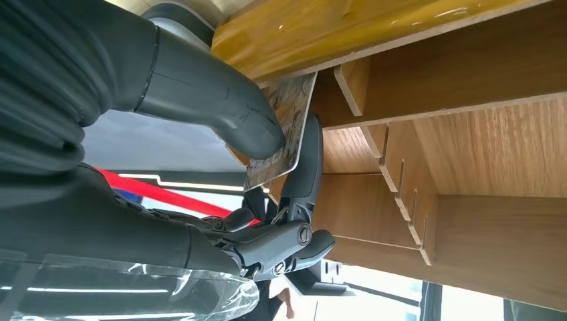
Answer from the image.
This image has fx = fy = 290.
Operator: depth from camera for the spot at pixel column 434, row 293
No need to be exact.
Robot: 116 inches or so.
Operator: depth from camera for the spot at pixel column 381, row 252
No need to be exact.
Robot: 10 inches or so.
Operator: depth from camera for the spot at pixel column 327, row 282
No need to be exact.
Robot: 50 inches or so.
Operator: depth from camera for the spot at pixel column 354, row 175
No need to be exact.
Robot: 11 inches or so.
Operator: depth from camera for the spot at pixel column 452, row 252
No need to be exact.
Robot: 9 inches or so.
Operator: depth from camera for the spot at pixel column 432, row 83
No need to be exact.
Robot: 5 inches or so.
